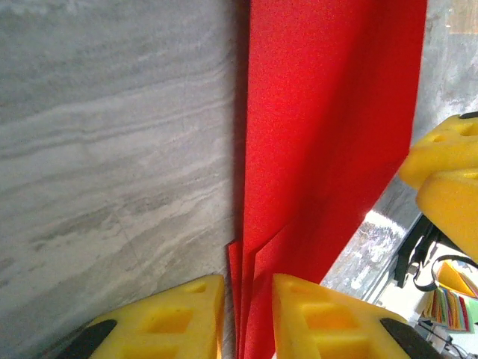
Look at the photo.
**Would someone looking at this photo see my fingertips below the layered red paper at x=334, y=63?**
Yes.

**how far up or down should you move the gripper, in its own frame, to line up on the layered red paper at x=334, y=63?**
Up: 2.6 in.

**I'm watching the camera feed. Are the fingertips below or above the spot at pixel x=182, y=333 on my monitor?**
Above.

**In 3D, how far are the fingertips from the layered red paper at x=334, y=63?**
About 3.1 in.

